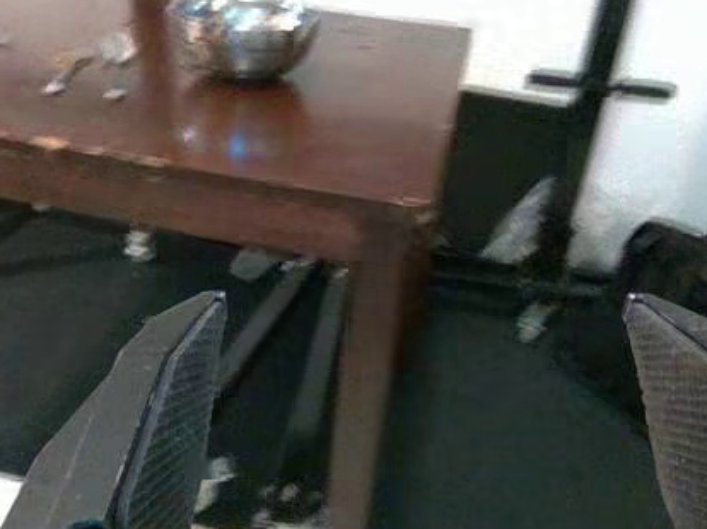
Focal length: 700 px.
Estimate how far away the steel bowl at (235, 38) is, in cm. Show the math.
Actual size ≈ 13.6 cm
Edge pixels: (177, 37), (310, 41)
Size in the image = √((310 - 177)² + (41 - 37)²) = 133 px
Depth = focal length × actual size / size in the image = 700 × 13.6 / 133 = 71.6 cm
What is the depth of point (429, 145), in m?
0.61
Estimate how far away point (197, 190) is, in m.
0.53
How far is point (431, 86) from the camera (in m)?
0.76
